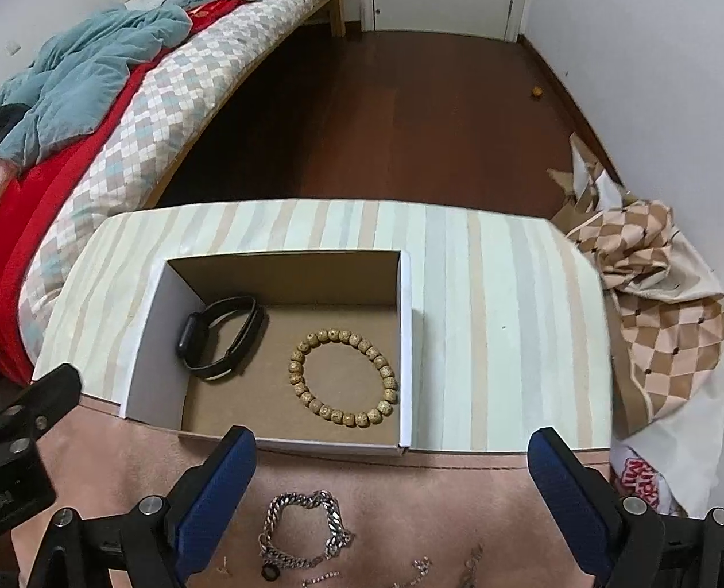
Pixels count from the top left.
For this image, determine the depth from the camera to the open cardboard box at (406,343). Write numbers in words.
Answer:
Eighteen centimetres
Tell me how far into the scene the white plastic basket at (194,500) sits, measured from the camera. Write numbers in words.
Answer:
Not in frame
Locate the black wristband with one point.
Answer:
(217,337)
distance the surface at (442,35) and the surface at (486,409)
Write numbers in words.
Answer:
Two hundred eighteen centimetres
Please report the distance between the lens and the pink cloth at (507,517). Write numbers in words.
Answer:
Nineteen centimetres
